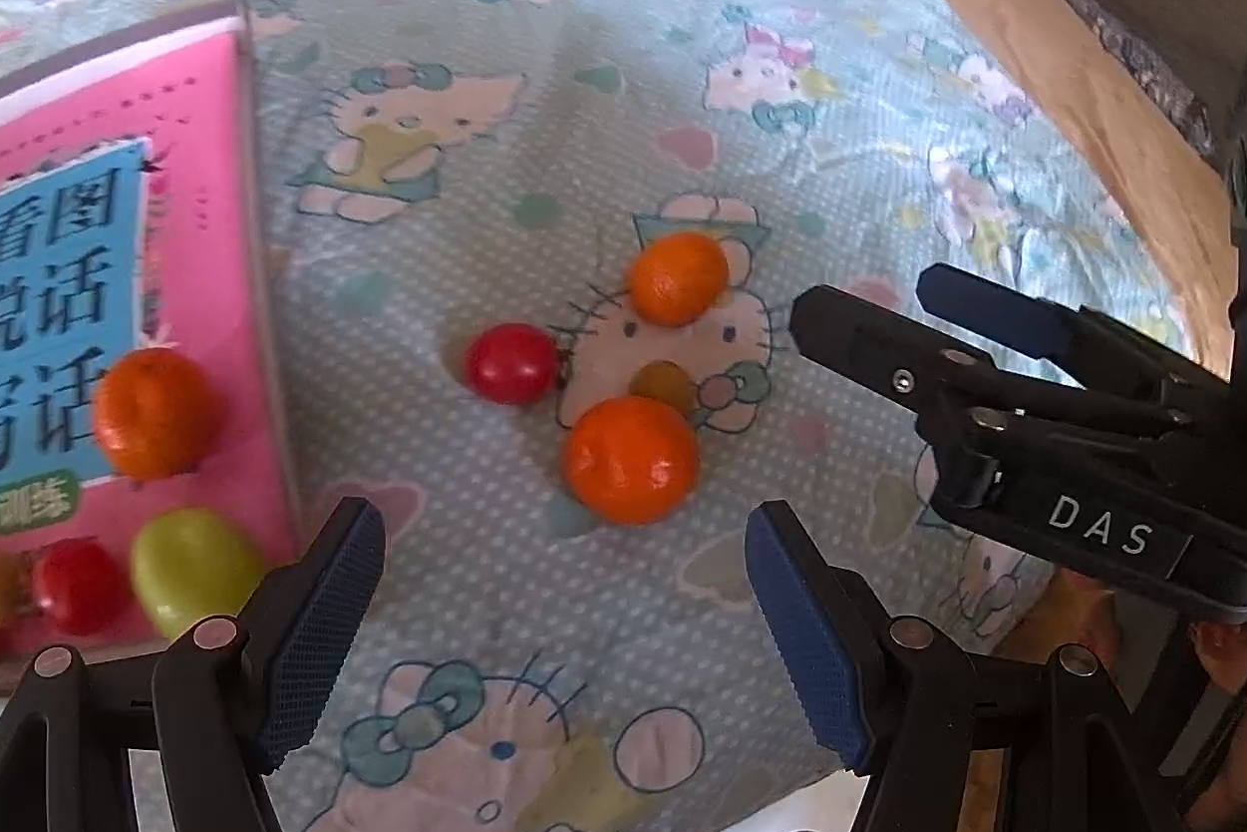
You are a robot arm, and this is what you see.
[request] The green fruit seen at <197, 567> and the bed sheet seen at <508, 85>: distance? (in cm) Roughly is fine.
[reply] Roughly 26 centimeters.
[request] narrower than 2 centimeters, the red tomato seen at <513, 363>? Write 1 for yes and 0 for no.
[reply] 0
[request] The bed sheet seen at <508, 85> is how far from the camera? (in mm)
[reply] The depth is 291 millimeters.
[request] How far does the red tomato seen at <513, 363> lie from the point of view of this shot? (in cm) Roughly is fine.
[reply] I'd estimate 20 centimeters.
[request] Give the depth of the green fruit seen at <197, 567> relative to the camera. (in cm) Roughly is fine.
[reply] 13 centimeters, roughly.
